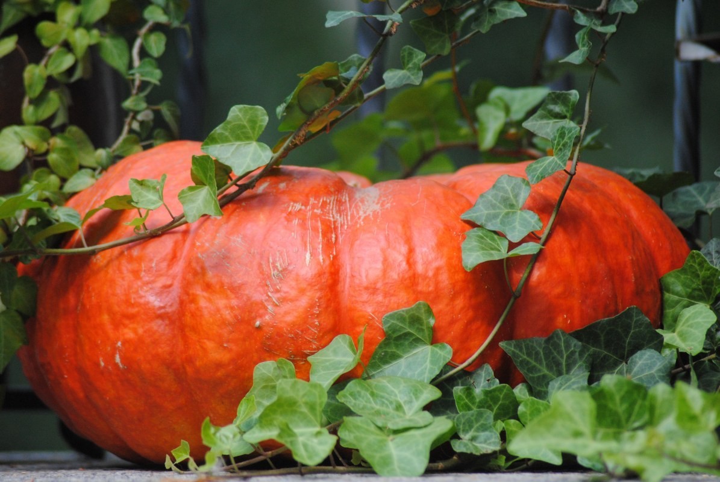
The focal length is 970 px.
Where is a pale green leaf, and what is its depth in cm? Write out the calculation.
Pixel: (409, 346)
Edges: (374, 377), (432, 315)
Size in pixels = √((432 - 374)² + (377 - 315)²) = 85 px
True size ≈ 5.3 cm
Depth = focal length · true size / size in pixels = 970 · 5.3 / 85 = 60.5 cm
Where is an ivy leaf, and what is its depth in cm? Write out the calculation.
Pixel: (392, 445)
Edges: (340, 441), (446, 435)
Size in pixels = √((446 - 340)² + (441 - 435)²) = 106 px
True size ≈ 5.9 cm
Depth = focal length · true size / size in pixels = 970 · 5.9 / 106 = 54.0 cm
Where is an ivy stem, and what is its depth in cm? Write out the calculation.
Pixel: (547, 226)
Edges: (438, 382), (620, 15)
Size in pixels = √((620 - 438)² + (382 - 15)²) = 410 px
True size ≈ 26.5 cm
Depth = focal length · true size / size in pixels = 970 · 26.5 / 410 = 62.7 cm
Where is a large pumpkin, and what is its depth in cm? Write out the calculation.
Pixel: (306, 287)
Edges: (29, 338), (669, 222)
Size in pixels = √((669 - 29)² + (338 - 222)²) = 650 px
True size ≈ 43.4 cm
Depth = focal length · true size / size in pixels = 970 · 43.4 / 650 = 64.8 cm
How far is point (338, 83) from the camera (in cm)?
67.7
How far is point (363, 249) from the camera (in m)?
0.635
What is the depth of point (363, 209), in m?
0.665
